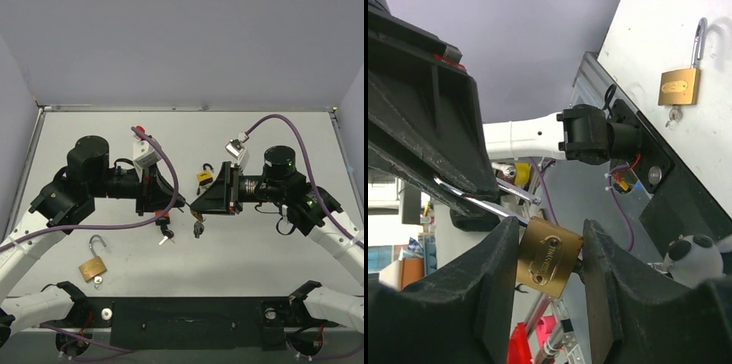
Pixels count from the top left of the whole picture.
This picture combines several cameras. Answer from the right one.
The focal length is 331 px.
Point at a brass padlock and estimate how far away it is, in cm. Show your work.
Position in the image: (545, 262)
Edges: (532, 288), (559, 226)
Apparent size = sqrt((559 - 532)^2 + (288 - 226)^2) = 68 px
Physical size: about 3.2 cm
Distance = focal length * physical size / apparent size = 331 * 3.2 / 68 = 15.6 cm
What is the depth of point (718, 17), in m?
0.44
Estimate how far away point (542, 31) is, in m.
0.69
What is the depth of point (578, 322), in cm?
76.7
